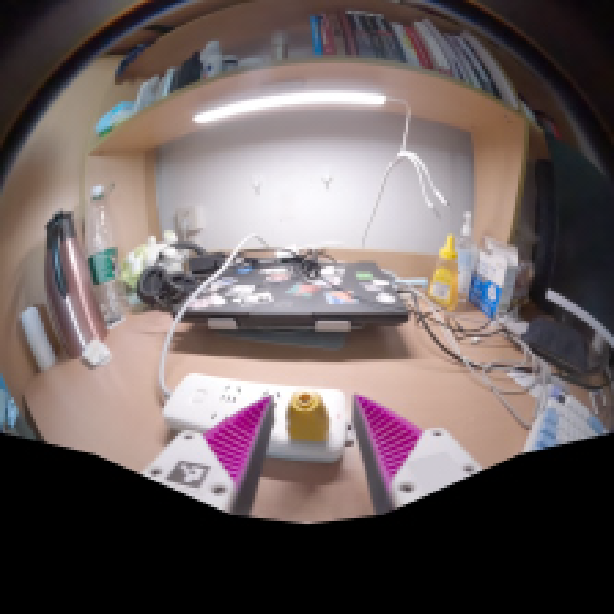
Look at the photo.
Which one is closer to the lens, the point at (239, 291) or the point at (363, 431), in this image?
The point at (363, 431), I think.
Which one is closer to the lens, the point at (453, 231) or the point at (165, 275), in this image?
The point at (165, 275), I think.
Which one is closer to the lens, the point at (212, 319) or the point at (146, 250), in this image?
The point at (212, 319), I think.
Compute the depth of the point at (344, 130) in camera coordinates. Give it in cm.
The camera is 55.9 centimeters from the point at (344, 130).
